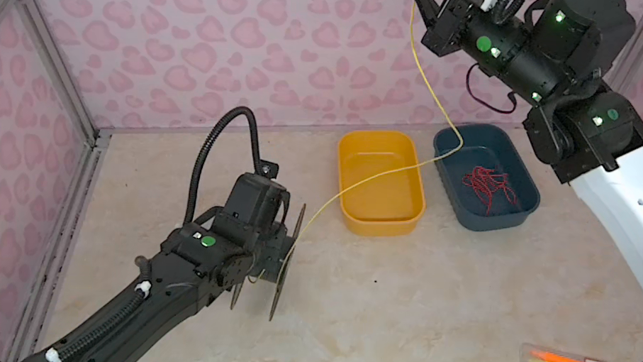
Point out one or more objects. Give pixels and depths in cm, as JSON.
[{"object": "yellow plastic tray", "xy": [380, 180], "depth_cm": 78.2}, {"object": "red thin cable", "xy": [484, 182], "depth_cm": 107.7}]
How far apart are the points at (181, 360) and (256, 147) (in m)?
0.427
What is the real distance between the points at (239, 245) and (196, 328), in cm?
37.9
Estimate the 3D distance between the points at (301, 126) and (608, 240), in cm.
68.7
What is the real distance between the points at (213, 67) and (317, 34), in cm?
23.7
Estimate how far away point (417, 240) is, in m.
1.042
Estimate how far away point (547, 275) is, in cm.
99.1
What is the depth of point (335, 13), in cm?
104.2
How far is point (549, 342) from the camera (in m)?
0.907
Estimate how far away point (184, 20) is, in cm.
105.3
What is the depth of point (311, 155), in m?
1.194
